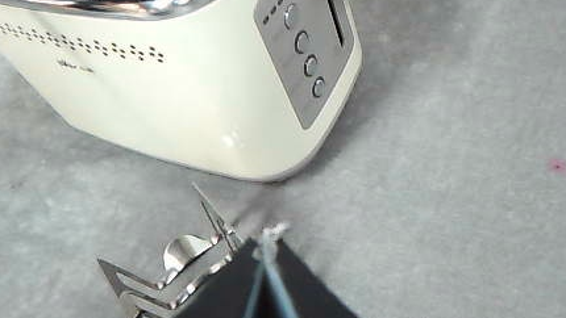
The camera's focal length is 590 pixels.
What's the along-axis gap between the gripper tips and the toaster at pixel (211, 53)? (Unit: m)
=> 0.188 m
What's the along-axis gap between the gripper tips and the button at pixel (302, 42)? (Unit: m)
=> 0.232 m
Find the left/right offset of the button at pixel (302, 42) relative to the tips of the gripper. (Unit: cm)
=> right: 1.8 cm
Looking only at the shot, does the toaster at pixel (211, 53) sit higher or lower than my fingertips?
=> higher
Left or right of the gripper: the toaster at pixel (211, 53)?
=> left
